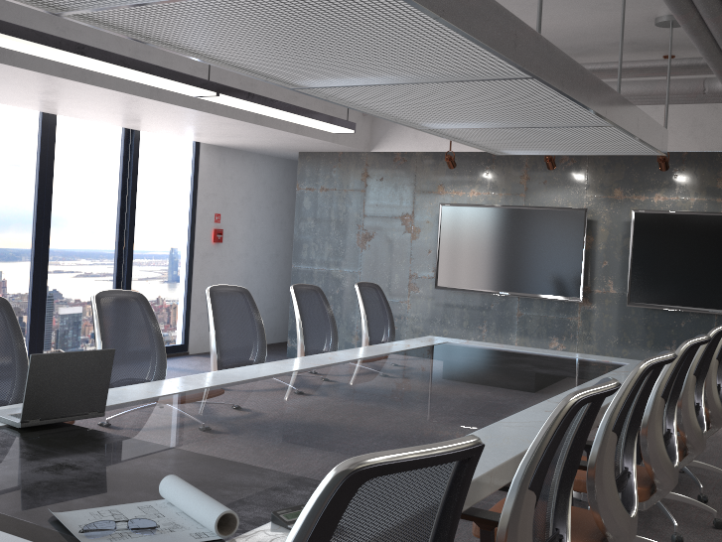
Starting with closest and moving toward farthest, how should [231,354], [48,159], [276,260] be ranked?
[231,354] < [48,159] < [276,260]

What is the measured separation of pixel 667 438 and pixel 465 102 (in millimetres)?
2058

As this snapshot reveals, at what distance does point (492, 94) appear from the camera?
4655mm

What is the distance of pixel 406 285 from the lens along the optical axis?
10118 mm

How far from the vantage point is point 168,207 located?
10082 mm

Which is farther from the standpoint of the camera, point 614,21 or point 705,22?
point 614,21

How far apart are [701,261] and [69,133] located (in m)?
6.32

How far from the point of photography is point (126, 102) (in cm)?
724

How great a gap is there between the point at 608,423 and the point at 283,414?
134 cm

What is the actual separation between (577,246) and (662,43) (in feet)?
7.40

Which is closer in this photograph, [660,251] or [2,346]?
[2,346]

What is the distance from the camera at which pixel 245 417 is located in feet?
12.0

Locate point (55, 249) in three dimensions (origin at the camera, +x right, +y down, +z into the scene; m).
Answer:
(-3.08, -0.21, 8.71)

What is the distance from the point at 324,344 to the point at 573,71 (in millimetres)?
2735

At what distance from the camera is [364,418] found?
3.82 metres

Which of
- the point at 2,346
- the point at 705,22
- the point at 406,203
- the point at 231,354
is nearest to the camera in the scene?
the point at 2,346

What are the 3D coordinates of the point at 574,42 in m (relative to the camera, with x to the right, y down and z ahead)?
(1.88, -2.02, 7.78)

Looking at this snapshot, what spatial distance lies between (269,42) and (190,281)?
7.17 metres

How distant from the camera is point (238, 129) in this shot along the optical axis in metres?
8.75

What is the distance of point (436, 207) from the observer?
994 cm

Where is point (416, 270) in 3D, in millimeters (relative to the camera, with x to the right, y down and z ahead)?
(628, -9, 10058)

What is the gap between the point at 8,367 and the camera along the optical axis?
12.9ft

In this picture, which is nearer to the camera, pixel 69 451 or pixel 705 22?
pixel 69 451
